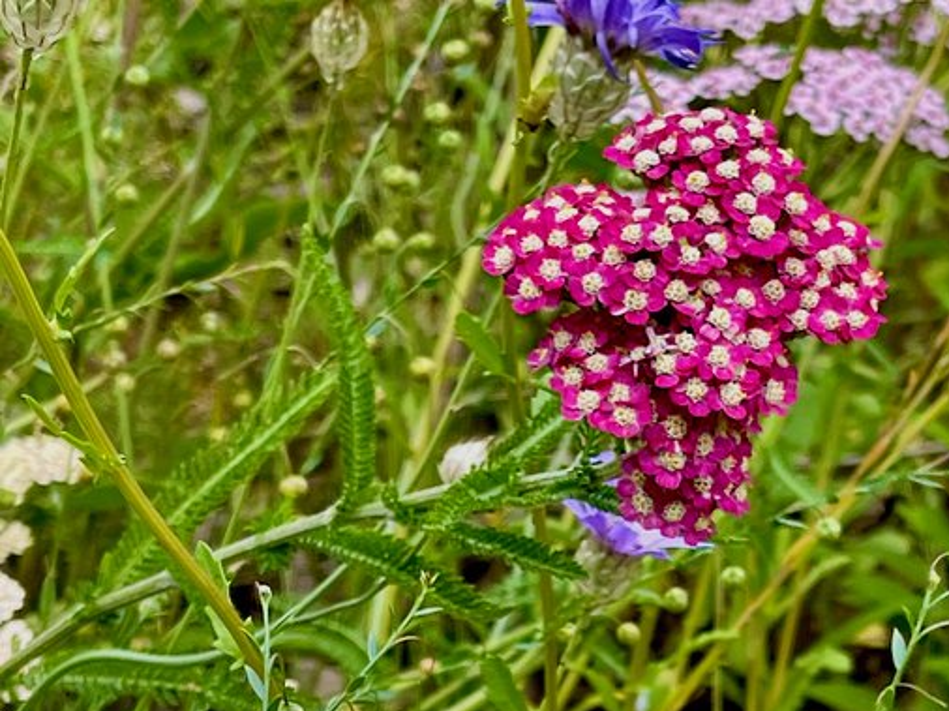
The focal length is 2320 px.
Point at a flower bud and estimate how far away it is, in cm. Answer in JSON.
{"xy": [584, 92], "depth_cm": 37.5}
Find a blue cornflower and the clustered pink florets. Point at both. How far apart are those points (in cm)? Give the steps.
Blue cornflower: pixel (623, 533), depth ≈ 41.5 cm
Clustered pink florets: pixel (687, 304), depth ≈ 34.1 cm
Difference across the image ≈ 4.0 cm
Depth difference = 41.5 - 34.1 = 7.4 cm
Total distance = √(difference across the image² + depth difference²) = √(4.0² + 7.4²) = 8.4 cm
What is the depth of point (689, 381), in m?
0.34
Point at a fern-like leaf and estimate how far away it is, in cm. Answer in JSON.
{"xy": [351, 381], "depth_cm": 37.4}
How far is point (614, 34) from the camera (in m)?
0.37
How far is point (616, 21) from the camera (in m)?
0.37
